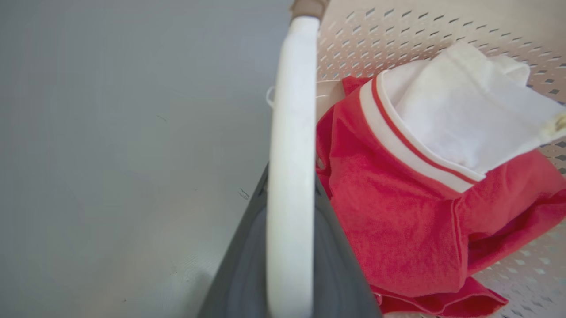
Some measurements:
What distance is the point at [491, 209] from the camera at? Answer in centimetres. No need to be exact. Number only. 12
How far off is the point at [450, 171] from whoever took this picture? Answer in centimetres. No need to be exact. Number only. 10
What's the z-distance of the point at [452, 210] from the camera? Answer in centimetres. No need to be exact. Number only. 12
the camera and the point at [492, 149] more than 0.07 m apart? Yes
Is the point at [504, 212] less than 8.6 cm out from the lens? No
